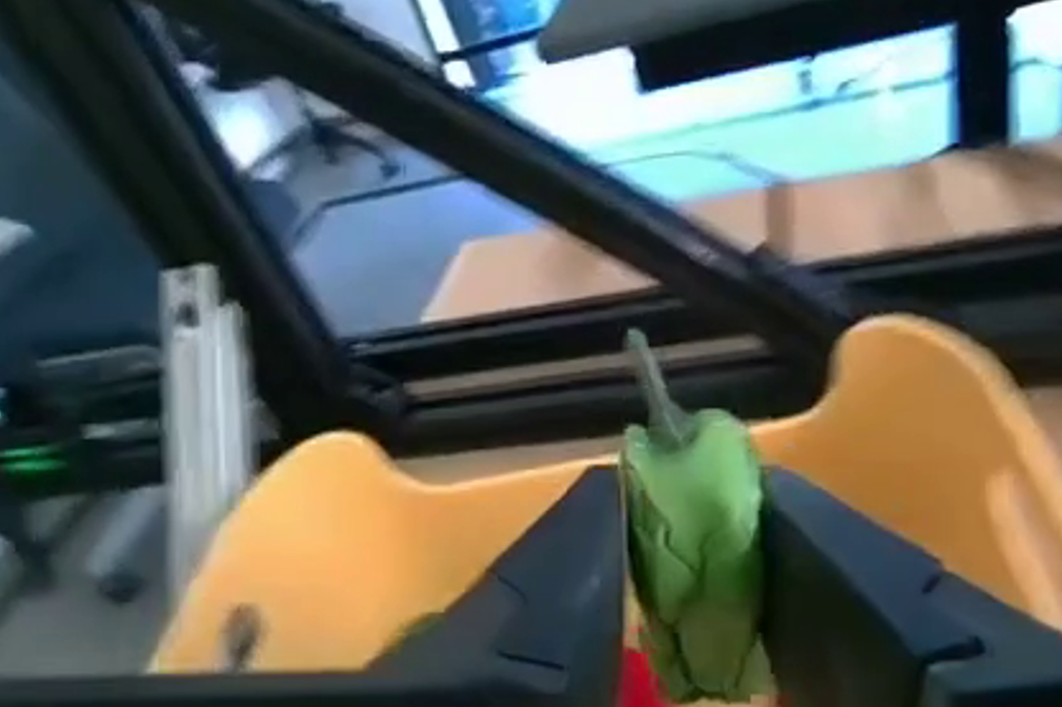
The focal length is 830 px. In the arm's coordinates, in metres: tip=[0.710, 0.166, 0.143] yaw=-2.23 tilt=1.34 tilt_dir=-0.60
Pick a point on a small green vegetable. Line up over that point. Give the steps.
Small green vegetable: at (695, 534)
Going straight down, the gripper lands at: (706, 503)
Gap right in the image ≈ -0.001 m
Gap up in the image ≈ -0.012 m
Image right, in the arm's axes = (cos(yaw), sin(yaw)) = (cos(-2.23), sin(-2.23)) = (-0.612, -0.790)
Image up, in the arm's axes = (-sin(yaw), cos(yaw)) = (0.790, -0.612)
Move = gap right * image right + gap up * image up = -0.001 * (-0.612, -0.790) + (-0.012) * (0.790, -0.612) = (-0.009, 0.008) m
Target = tip + move = (0.710, 0.166) + (-0.009, 0.008) = (0.701, 0.174) m
Length of the move = sqrt((-0.009)^2 + 0.008^2) = 0.012 m
Lined up already (within 0.02 m)? 0.012 < 0.02, so yes
